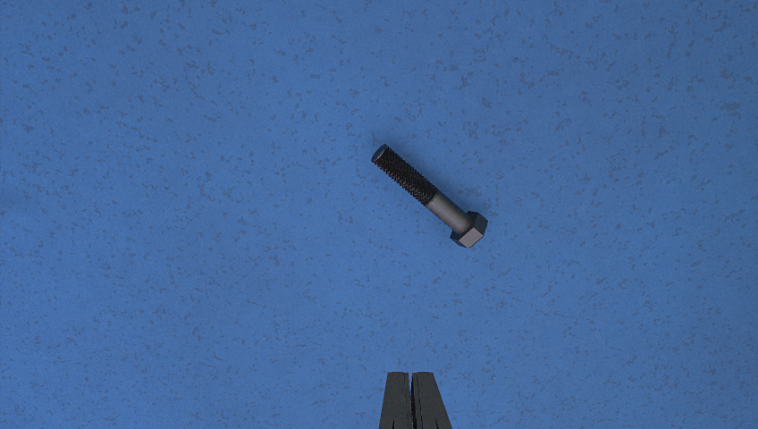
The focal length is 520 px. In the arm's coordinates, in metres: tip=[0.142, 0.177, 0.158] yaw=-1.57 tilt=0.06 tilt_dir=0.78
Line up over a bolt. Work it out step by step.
Bolt: at (432, 198)
Spot straight below the gripper: (402, 185)
Error right in the picture ≈ 0.013 m
Error up in the picture ≈ -0.005 m
Picture right, in the arm's axes = (cos(yaw), sin(yaw)) = (cos(-1.57), sin(-1.57)) = (0.001, -1.000)
Picture up, in the arm's axes = (-sin(yaw), cos(yaw)) = (1.000, 0.001)
Move = error right * picture right + error up * picture up = 0.013 * (0.001, -1.000) + (-0.005) * (1.000, 0.001) = (-0.005, -0.013) m
Goal = tip + move = (0.142, 0.177) + (-0.005, -0.013) = (0.137, 0.164) m
Length of the move = sqrt((-0.005)^2 + (-0.013)^2) = 0.014 m
Lined up before moving (within 0.02 m)? 0.014 < 0.02, so yes
